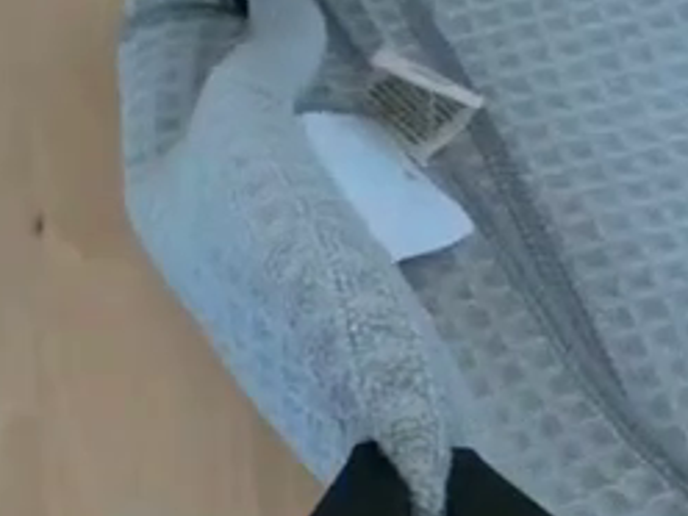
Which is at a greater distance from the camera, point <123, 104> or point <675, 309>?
point <123, 104>
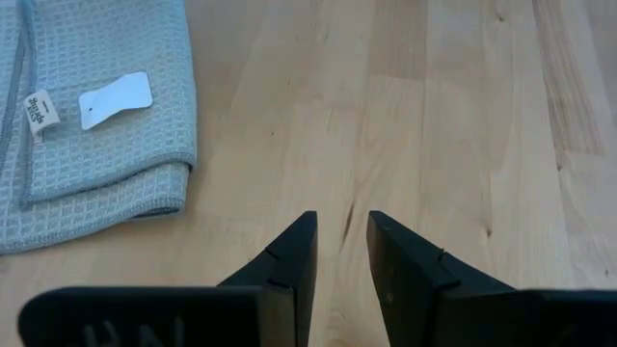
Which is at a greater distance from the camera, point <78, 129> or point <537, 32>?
point <537, 32>
